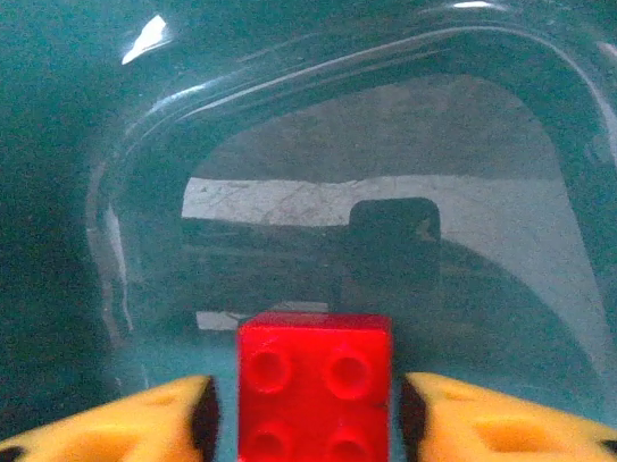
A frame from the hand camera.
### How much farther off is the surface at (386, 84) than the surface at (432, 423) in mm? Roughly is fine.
28

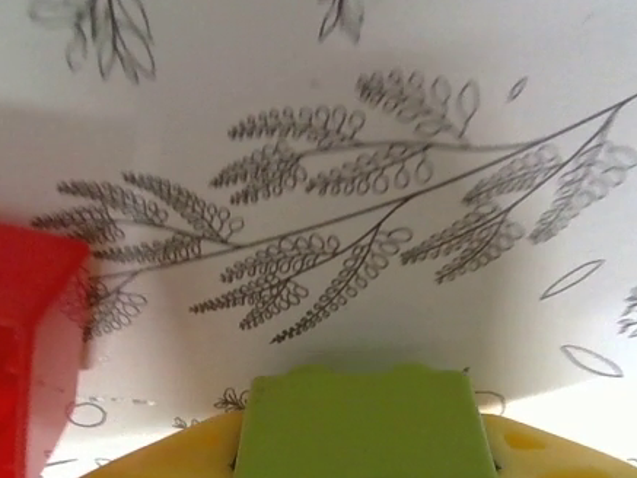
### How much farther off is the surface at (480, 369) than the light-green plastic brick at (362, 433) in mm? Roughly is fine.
24

